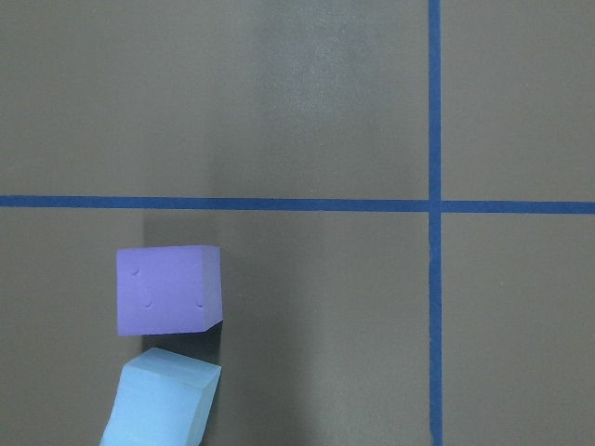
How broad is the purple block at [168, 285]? about 7.7 cm
